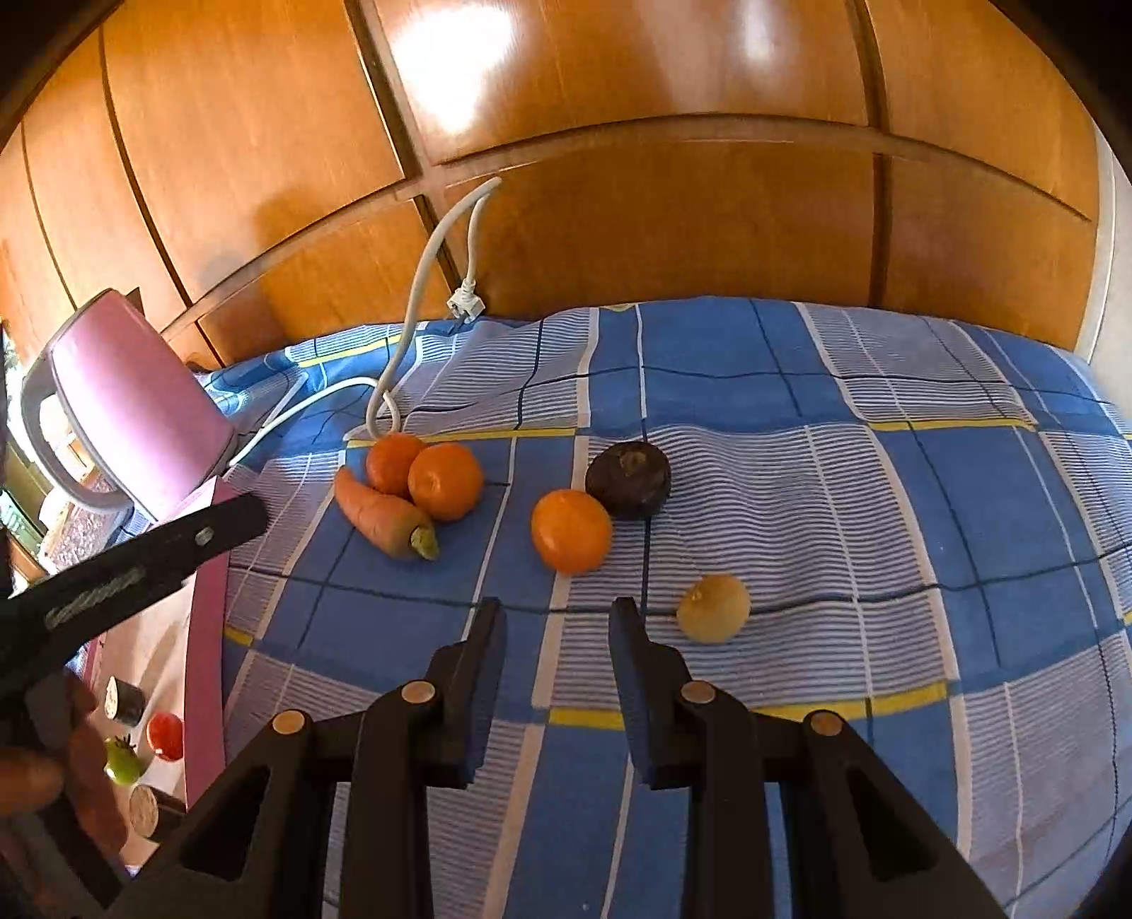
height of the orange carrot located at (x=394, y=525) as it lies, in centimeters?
2.3
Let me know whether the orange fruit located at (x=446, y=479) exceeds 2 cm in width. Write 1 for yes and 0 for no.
1
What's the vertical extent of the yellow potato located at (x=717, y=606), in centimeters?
1.8
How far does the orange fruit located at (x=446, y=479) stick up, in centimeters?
2.9
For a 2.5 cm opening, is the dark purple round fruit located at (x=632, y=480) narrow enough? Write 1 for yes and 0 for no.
0
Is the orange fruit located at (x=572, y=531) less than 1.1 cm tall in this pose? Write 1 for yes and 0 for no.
0
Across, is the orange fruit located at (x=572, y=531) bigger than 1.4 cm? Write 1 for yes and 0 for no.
1
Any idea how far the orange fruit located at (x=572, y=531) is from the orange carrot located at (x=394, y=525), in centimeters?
8.9
